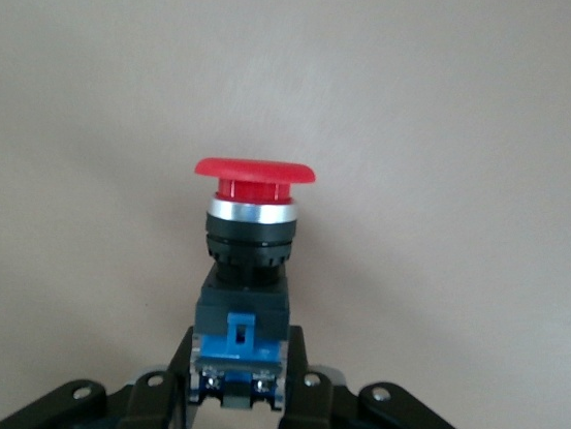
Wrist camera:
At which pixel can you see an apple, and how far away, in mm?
I don't see any apple in this image.
What distance separates the red button from the camera?
Its depth is about 120 mm.
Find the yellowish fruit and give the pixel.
There isn't a yellowish fruit in this view.
